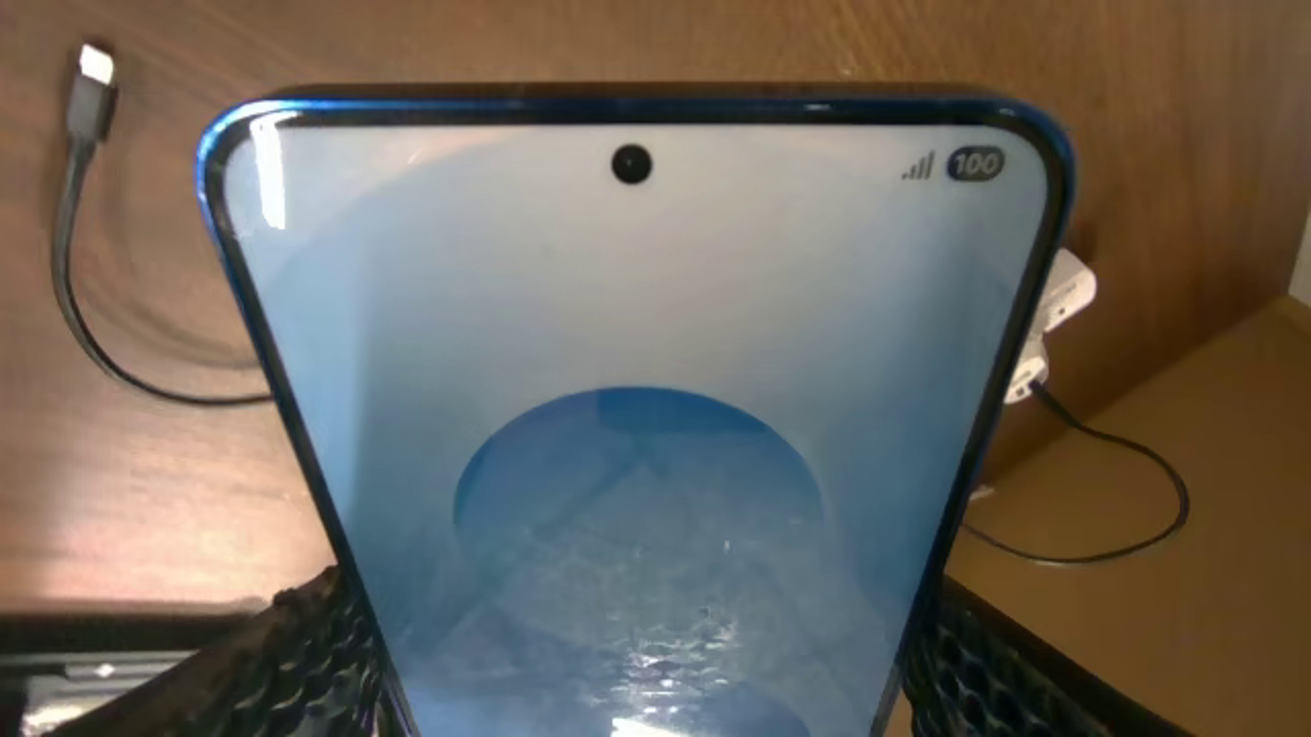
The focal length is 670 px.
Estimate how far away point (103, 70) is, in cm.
19.0
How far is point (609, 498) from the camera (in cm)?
7.2
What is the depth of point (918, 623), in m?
0.086
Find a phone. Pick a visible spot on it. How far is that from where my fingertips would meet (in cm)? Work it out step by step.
Where the fingertips would meet: pixel (649, 604), depth ≈ 9.5 cm
Phone: pixel (640, 308), depth ≈ 6.2 cm
Ahead = object depth − fingertip depth = 6.2 − 9.5 = -3.3 cm
Right of the fingertips ≈ -0.1 cm
Down from the fingertips ≈ -3.9 cm
Total distance = √(ahead² + right² + down²) = √((-3.3)² + (-0.1)² + (-3.9)²) = 5.1 cm
